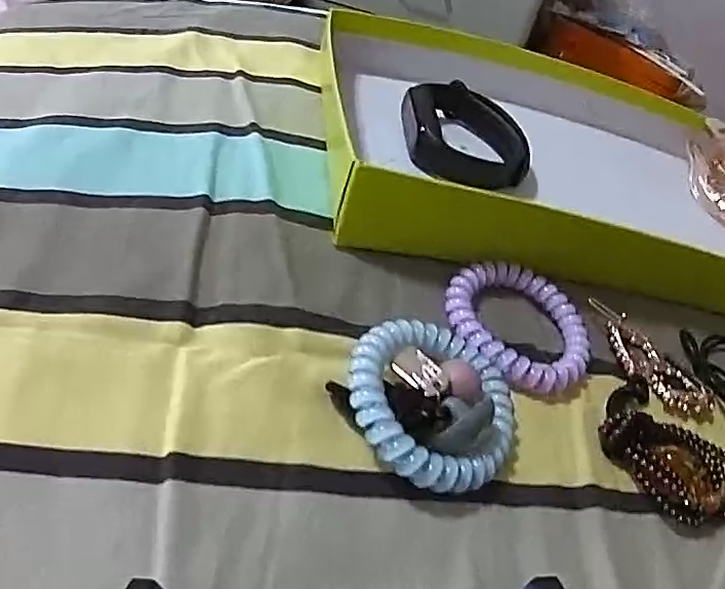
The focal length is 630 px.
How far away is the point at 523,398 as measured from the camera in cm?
19.2

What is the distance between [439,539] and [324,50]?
0.208m

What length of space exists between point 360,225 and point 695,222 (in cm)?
20.8

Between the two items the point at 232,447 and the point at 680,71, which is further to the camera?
the point at 680,71

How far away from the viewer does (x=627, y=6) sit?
1192mm

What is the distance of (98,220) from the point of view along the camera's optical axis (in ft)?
0.665

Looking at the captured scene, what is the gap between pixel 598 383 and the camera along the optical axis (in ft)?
0.675

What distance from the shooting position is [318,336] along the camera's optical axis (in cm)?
18.8

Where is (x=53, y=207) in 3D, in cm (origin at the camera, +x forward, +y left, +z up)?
(20.3, 10.7, 3.5)

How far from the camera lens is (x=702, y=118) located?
353 millimetres

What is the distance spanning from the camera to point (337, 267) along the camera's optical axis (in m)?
0.211

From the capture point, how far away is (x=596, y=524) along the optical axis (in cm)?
16.6

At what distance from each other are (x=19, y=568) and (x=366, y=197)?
0.486 feet

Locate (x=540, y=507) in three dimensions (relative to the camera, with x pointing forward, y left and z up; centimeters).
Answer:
(16.6, -5.1, -5.8)

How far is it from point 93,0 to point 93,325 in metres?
0.274

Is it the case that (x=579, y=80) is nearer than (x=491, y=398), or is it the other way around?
(x=491, y=398)

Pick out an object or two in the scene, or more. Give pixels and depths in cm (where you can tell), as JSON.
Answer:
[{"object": "blue tie", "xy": [380, 438]}, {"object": "striped table", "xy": [42, 355], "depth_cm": 16.0}]

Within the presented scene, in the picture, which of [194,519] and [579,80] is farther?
[579,80]
